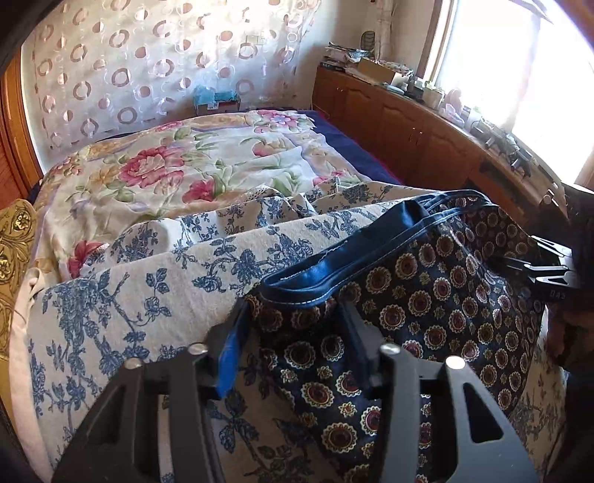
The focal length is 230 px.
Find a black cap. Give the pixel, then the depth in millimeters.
black cap not found
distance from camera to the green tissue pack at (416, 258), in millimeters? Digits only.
not visible
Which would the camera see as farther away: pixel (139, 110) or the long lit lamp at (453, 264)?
no long lit lamp in this image
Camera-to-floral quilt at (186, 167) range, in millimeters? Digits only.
650
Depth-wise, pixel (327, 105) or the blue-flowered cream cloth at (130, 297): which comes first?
blue-flowered cream cloth at (130, 297)
